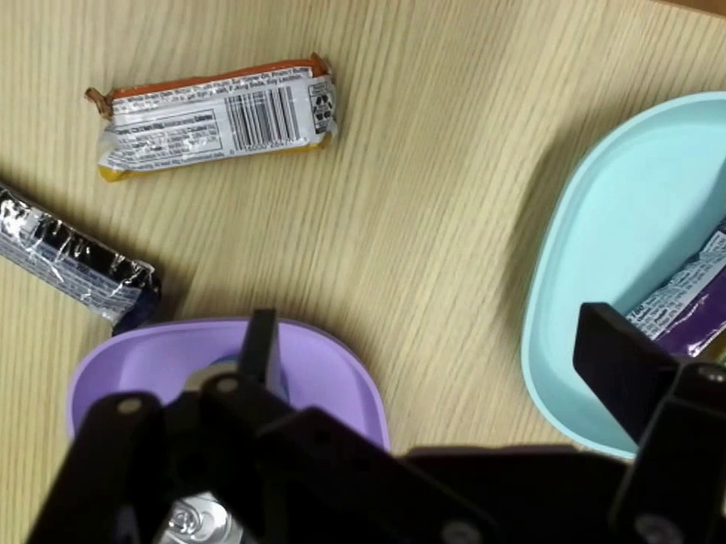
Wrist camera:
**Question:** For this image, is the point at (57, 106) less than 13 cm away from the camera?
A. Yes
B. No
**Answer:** B.

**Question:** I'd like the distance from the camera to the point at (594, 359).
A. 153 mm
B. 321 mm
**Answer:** A.

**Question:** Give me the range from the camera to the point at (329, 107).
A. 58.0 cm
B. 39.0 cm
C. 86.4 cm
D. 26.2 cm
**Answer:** D.

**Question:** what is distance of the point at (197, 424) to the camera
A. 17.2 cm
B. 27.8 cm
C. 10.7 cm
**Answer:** C.

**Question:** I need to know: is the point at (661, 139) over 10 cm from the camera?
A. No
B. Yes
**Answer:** B.

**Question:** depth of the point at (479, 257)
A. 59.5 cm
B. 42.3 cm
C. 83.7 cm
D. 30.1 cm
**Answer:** D.

